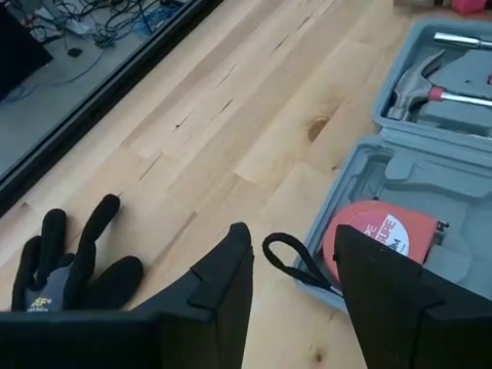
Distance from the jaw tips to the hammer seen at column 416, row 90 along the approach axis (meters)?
0.170 m
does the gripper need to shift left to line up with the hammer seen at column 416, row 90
No
